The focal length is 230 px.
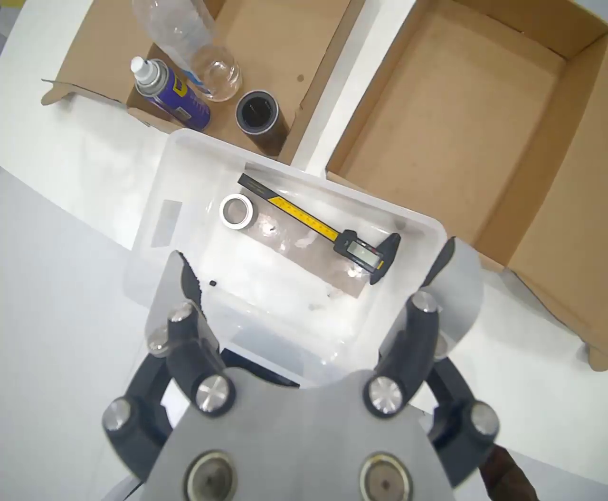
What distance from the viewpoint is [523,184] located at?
9.98 inches

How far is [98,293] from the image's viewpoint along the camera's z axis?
4.051 feet

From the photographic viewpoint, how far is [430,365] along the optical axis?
67 mm

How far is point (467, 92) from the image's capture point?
28.0cm

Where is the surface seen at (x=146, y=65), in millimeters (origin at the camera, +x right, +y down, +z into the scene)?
(-162, -183, 219)

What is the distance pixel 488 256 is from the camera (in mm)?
254

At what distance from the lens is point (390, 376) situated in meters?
0.064

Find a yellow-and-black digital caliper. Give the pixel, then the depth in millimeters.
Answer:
(312, 226), 304 millimeters

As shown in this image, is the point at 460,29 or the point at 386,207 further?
the point at 460,29

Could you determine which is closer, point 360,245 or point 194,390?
point 194,390

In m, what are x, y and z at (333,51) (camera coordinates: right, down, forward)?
(0.036, -0.231, 0.266)

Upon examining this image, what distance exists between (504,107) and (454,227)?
0.551ft

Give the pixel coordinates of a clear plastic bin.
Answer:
[333, 188]

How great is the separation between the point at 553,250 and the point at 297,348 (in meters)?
0.319

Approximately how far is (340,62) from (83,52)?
17.04 inches

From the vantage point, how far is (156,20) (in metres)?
0.188

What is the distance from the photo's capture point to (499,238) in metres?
0.251

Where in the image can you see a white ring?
(246, 219)

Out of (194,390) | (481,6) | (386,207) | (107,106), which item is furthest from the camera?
(107,106)

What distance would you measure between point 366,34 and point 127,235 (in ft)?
1.514
